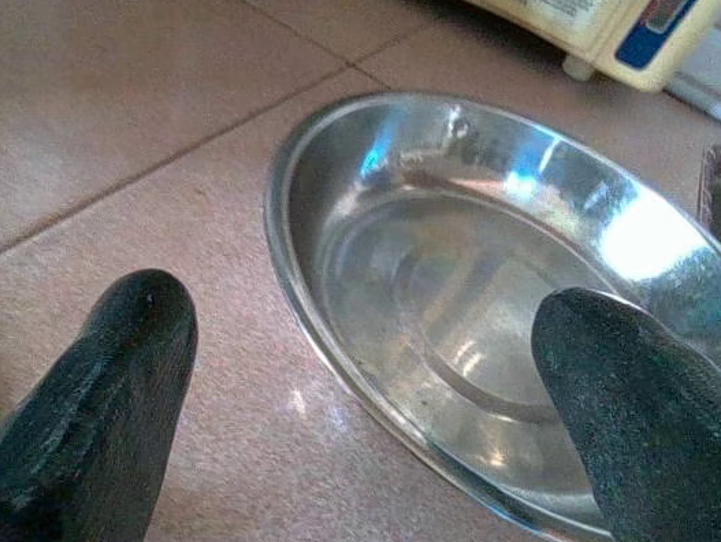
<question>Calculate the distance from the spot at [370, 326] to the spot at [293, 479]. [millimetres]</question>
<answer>about 53 millimetres</answer>
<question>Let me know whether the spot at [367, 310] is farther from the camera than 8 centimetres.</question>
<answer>yes</answer>
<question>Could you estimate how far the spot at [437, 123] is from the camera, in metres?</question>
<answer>about 0.210 metres</answer>
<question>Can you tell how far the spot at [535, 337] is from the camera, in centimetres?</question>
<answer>about 10.7 centimetres</answer>
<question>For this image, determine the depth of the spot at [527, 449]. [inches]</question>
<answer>about 6.1 inches</answer>
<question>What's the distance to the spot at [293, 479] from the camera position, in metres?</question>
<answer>about 0.130 metres</answer>
